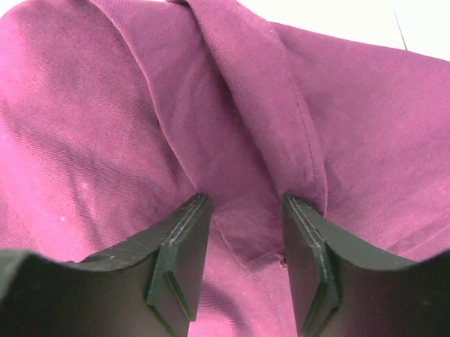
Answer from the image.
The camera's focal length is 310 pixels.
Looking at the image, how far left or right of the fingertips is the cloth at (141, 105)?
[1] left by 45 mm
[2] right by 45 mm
1
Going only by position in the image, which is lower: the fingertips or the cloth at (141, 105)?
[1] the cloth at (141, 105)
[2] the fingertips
2
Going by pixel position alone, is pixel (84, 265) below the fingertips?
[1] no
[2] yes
2
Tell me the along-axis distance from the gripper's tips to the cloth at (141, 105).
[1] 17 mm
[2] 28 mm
2
